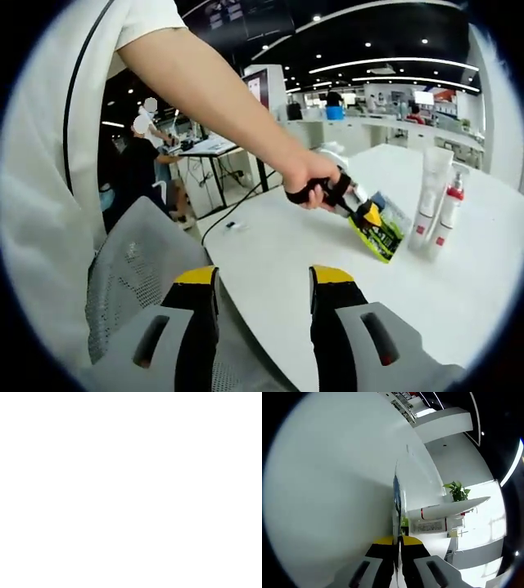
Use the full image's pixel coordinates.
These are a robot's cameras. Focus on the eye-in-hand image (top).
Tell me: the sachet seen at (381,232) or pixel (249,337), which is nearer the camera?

pixel (249,337)

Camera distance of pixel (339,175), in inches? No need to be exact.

about 10 inches

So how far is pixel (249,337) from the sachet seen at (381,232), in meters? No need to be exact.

about 0.28 meters

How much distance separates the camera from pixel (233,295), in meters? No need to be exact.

about 0.24 meters

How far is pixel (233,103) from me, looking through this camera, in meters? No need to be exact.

about 0.18 meters

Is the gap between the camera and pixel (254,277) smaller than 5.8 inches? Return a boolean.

false

